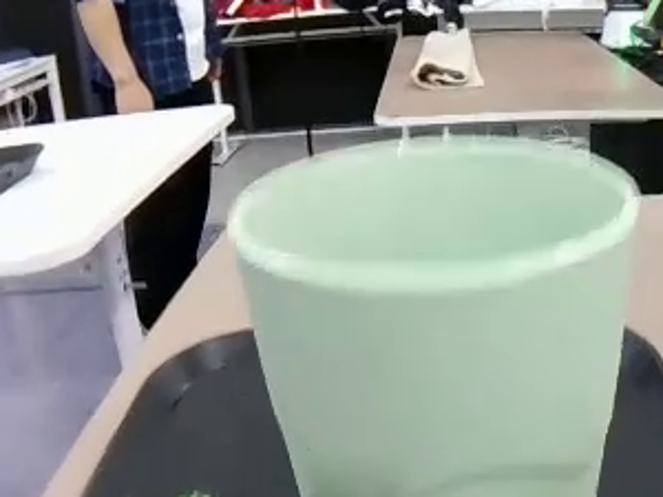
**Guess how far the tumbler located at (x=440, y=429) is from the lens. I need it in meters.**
Looks like 0.147m.

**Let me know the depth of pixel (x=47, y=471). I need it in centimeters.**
It's roughly 190.3cm from the lens.

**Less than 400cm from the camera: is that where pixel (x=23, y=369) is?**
Yep

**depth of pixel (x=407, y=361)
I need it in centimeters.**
Around 14.0cm.

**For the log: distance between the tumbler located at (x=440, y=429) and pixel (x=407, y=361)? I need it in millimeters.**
I get 17mm.

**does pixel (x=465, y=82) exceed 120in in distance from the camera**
Nope

